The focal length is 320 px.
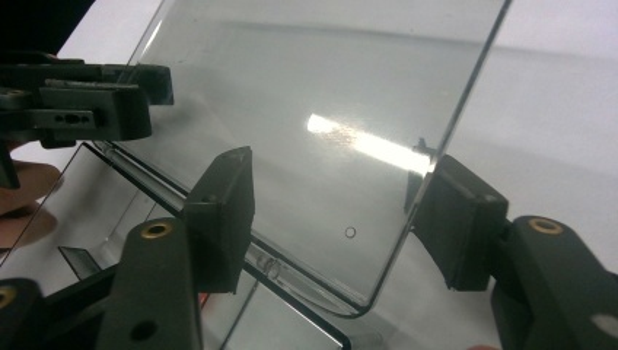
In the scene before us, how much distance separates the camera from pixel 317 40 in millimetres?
185

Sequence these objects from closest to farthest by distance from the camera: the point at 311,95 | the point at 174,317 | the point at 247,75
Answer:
1. the point at 174,317
2. the point at 311,95
3. the point at 247,75

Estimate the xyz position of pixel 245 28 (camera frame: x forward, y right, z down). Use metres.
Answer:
(0.222, -0.044, -0.103)

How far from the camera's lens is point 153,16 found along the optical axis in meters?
0.30

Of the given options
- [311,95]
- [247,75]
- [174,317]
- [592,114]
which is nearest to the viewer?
[174,317]

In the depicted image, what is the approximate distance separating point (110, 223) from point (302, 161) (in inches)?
5.42

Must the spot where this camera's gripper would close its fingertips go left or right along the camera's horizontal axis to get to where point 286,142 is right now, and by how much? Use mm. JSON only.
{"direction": "left", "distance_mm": 20}

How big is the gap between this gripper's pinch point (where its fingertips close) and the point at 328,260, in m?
0.03

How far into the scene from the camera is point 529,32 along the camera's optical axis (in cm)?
12.9

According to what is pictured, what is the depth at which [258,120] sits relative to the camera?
0.18m

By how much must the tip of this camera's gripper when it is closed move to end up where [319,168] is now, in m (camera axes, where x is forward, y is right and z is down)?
(0.031, -0.004, -0.009)

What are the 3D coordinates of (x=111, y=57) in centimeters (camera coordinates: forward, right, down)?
(31.5, -19.7, -11.7)

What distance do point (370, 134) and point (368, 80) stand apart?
0.114ft

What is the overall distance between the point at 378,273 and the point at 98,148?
0.499ft

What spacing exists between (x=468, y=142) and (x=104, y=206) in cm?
20.4

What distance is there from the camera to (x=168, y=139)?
21.5 centimetres

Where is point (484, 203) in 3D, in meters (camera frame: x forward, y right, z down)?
(0.068, 0.038, 0.006)

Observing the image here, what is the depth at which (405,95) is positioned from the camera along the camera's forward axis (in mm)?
144

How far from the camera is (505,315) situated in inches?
2.63

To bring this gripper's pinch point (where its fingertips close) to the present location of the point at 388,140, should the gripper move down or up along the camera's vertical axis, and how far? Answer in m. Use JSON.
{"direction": "up", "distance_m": 0.021}

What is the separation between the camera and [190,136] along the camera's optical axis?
0.670 ft

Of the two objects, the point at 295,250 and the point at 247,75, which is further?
the point at 247,75

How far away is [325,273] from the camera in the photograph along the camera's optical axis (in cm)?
12.0

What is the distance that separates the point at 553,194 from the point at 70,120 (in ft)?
0.62

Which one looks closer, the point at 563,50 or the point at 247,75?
the point at 563,50

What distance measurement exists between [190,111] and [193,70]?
3.9cm

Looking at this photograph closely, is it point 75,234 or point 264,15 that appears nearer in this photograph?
point 75,234
